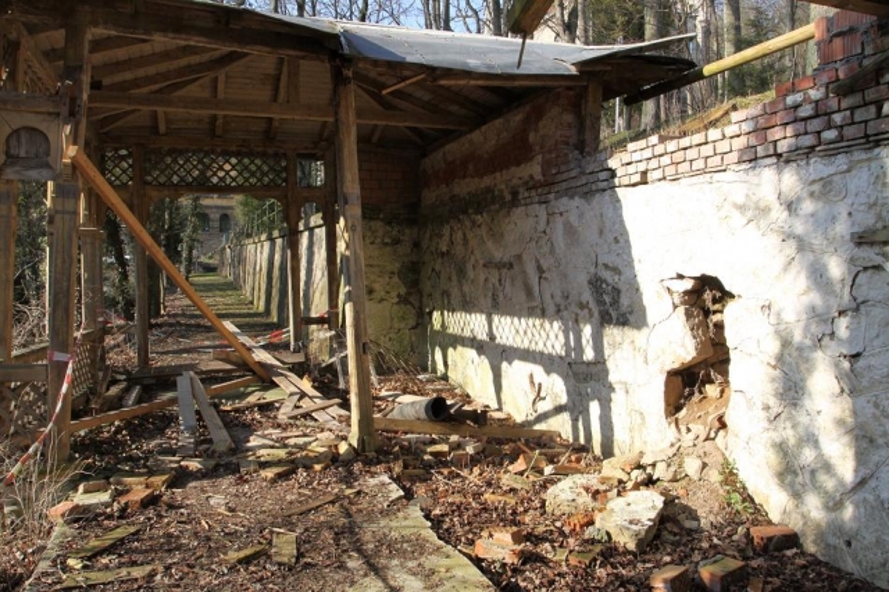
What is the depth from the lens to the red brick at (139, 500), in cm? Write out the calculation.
Edges: (123, 506), (153, 489)
Real size across the view ≈ 21.9 cm
Size in pixels = sqrt((153 - 123)^2 + (506 - 489)^2) = 34 px
Focal length ≈ 690 px
Distance from the camera = focal length * real size / size in pixels = 690 * 21.9 / 34 = 444.4 cm
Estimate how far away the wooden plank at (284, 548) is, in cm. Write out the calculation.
Edges: (284, 531), (284, 564)
Real size across the view ≈ 18.5 cm
Size in pixels = 564 - 531 = 33 px
Distance from the camera = focal length * real size / size in pixels = 690 * 18.5 / 33 = 386.8 cm
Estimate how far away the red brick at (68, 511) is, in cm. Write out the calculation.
Edges: (50, 520), (81, 504)
Real size across the view ≈ 21.5 cm
Size in pixels = sqrt((81 - 50)^2 + (520 - 504)^2) = 35 px
Distance from the camera = focal length * real size / size in pixels = 690 * 21.5 / 35 = 423.9 cm
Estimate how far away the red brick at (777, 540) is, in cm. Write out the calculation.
Edges: (751, 540), (798, 536)
Real size across the view ≈ 28.5 cm
Size in pixels = sqrt((798 - 751)^2 + (540 - 536)^2) = 47 px
Distance from the camera = focal length * real size / size in pixels = 690 * 28.5 / 47 = 418.4 cm
